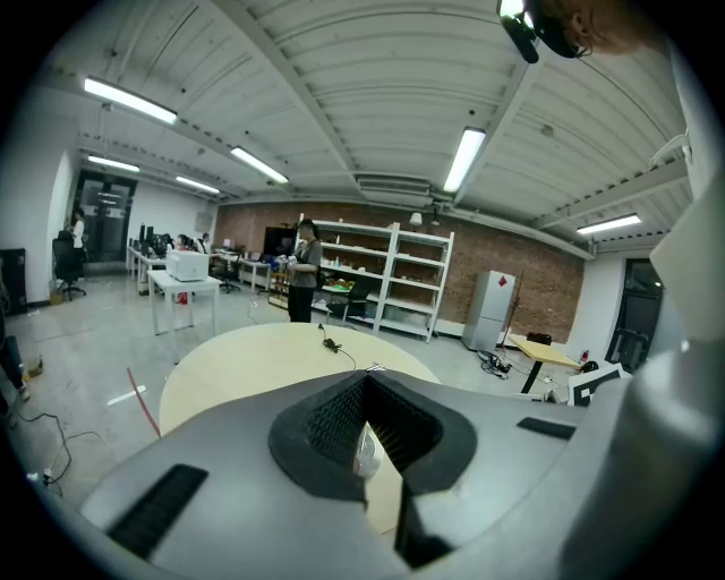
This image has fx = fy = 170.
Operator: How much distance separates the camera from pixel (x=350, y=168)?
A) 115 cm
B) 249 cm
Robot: B) 249 cm
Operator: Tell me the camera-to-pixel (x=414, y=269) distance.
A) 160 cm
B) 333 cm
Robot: B) 333 cm
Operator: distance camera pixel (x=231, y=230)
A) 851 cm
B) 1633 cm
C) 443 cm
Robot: C) 443 cm
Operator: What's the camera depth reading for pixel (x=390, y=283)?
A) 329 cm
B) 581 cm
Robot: A) 329 cm
